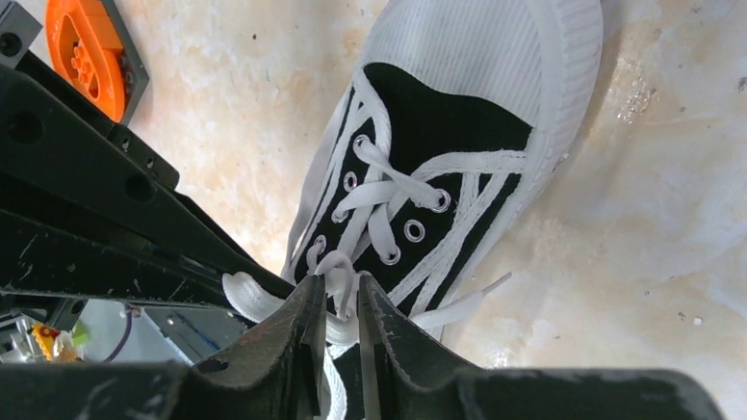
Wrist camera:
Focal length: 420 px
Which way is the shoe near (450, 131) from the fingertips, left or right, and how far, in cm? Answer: 3.9 cm right
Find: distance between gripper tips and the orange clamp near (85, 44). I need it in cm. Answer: 36.9 cm
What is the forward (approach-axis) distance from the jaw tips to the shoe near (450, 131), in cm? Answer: 3.9 cm
